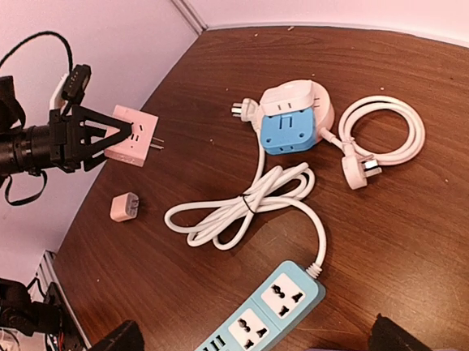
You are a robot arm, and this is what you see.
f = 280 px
<question>If the picture were mirrored vertically, on which side of the blue plug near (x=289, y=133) would the white plug block near (x=131, y=150) show up, left or right?</question>
<answer>left</answer>
<question>For a viewer looking at a mirror reflection of this photo, which item sits on the left-hand side, the white plug block near (x=131, y=150) or the blue plug?</question>
<answer>the blue plug</answer>
